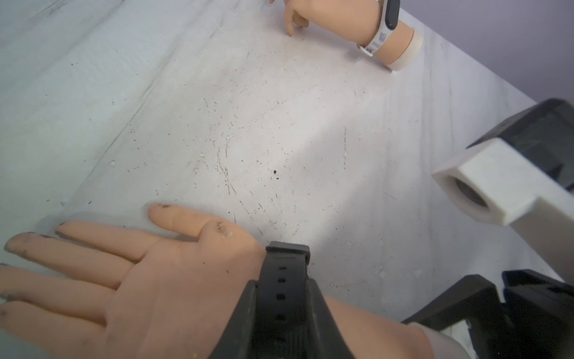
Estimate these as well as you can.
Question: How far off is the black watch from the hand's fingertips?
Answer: 14 mm

